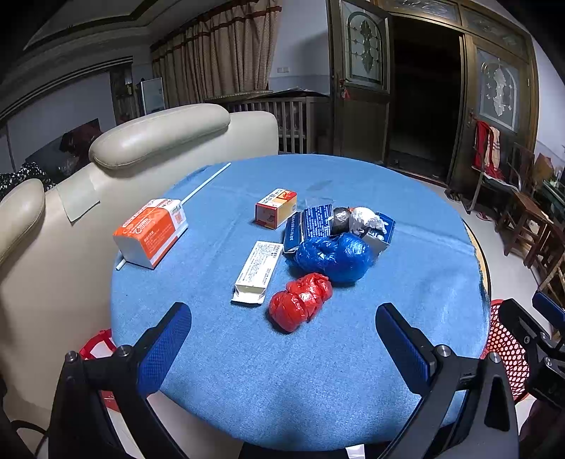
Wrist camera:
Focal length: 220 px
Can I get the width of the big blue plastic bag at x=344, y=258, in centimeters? It's about 6.1 centimeters across.
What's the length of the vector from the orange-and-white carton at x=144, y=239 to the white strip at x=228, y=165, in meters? Just about 0.529 meters.
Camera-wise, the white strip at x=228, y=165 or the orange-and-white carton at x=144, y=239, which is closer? The orange-and-white carton is nearer.
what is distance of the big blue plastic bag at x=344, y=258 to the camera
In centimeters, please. The depth is 27.4 centimeters.
